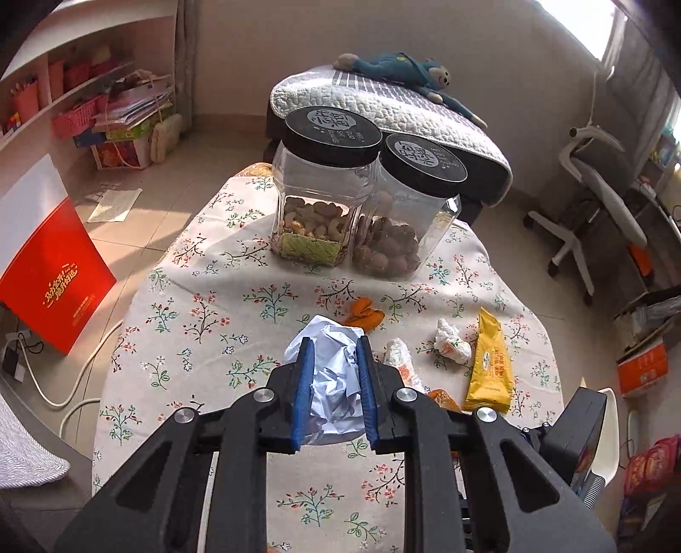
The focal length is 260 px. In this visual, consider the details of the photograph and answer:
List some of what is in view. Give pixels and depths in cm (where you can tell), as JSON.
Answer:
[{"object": "red box", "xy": [47, 264]}, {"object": "crumpled pale blue paper ball", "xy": [334, 383], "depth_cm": 11.1}]

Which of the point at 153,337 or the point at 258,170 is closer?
the point at 153,337

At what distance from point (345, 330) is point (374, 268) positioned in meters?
0.191

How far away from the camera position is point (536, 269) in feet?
2.903

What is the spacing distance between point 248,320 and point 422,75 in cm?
82.3

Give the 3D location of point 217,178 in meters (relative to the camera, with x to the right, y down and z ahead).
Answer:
(-0.410, -0.362, 0.803)

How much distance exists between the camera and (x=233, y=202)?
0.356 m

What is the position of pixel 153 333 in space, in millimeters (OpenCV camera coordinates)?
(-194, 55, 228)

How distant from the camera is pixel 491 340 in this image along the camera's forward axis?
0.972 ft

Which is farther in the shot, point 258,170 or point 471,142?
point 471,142

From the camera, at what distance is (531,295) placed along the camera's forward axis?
78.5 centimetres

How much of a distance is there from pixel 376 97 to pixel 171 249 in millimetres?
484

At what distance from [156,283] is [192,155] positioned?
0.873 metres

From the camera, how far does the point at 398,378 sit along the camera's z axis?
3.56 inches

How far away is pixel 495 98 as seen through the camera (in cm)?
78.3

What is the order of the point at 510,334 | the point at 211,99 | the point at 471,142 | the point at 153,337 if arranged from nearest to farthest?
the point at 153,337
the point at 510,334
the point at 471,142
the point at 211,99

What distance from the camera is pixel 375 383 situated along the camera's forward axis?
83 mm

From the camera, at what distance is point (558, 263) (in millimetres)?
864
